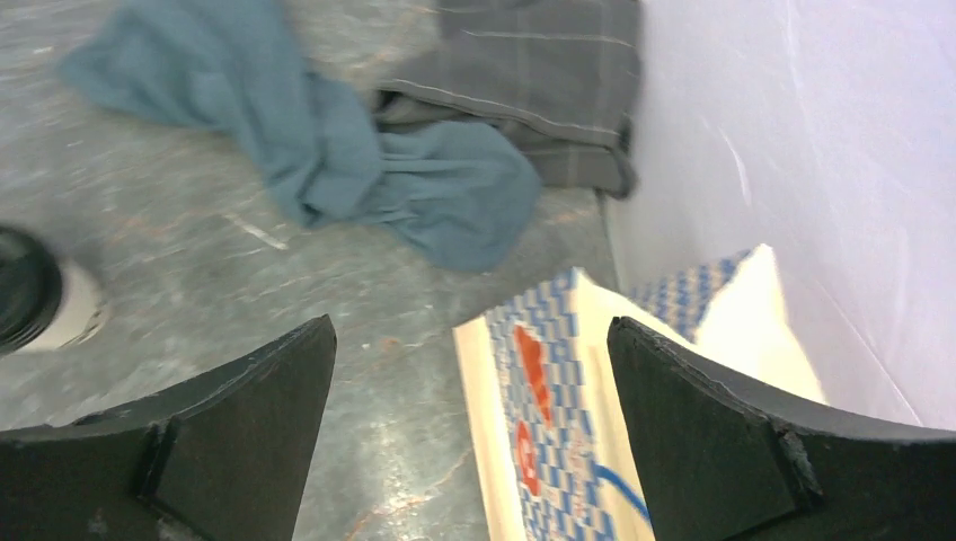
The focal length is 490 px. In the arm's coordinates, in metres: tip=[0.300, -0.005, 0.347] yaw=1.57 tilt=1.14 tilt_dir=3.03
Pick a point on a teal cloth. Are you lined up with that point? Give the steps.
Teal cloth: pixel (191, 62)
Spot straight below the gripper: (387, 371)
Offset right in the image ≈ -0.187 m
Offset up in the image ≈ 0.259 m
Image right, in the arm's axes = (cos(yaw), sin(yaw)) = (cos(1.57), sin(1.57)) = (0.001, 1.000)
Image up, in the arm's axes = (-sin(yaw), cos(yaw)) = (-1.000, 0.001)
Move = offset right × image right + offset up × image up = -0.187 × (0.001, 1.000) + 0.259 × (-1.000, 0.001) = (-0.259, -0.187) m
New position = tip + move = (0.300, -0.005) + (-0.259, -0.187) = (0.041, -0.192) m
Length of the move = √((-0.259)² + (-0.187)²) = 0.319 m
Lined up (within 0.02 m)? 0.319 ≥ 0.02, so no
